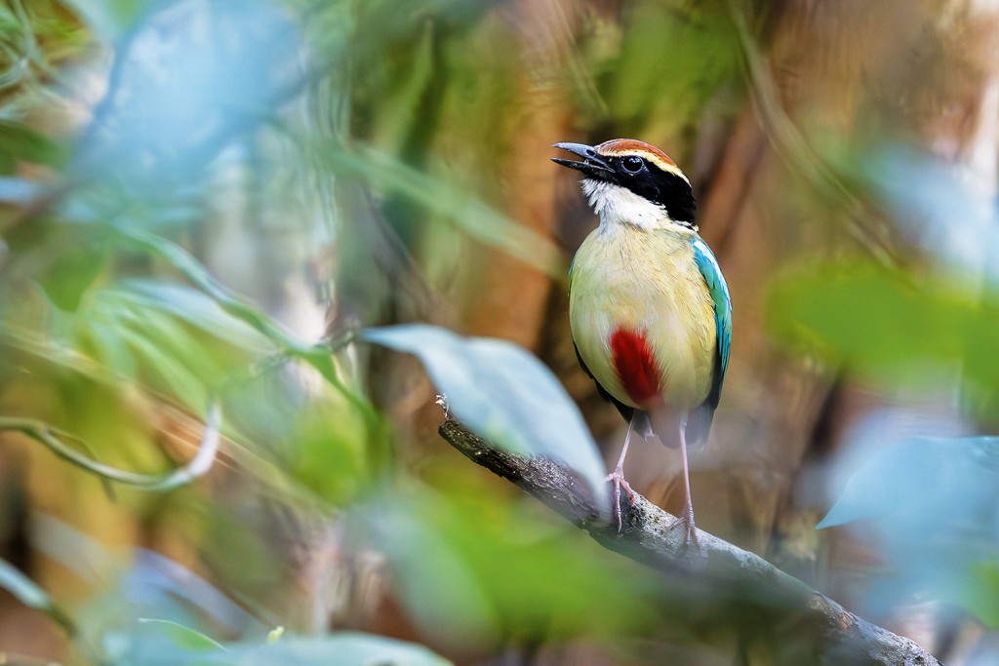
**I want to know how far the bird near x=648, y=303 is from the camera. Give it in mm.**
Measured from the camera, the bird near x=648, y=303 is 572 mm away.

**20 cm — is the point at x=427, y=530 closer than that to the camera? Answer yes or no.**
no

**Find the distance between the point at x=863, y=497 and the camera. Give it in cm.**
Along the camera's viewing axis, the point at x=863, y=497 is 36.8 cm out.

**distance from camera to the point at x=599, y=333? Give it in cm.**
Seen from the camera, the point at x=599, y=333 lies at a depth of 56.5 cm.

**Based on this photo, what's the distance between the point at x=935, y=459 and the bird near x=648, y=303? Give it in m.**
The 3D distance between the point at x=935, y=459 and the bird near x=648, y=303 comes to 0.211 m.

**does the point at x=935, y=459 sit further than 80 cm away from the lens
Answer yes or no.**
no

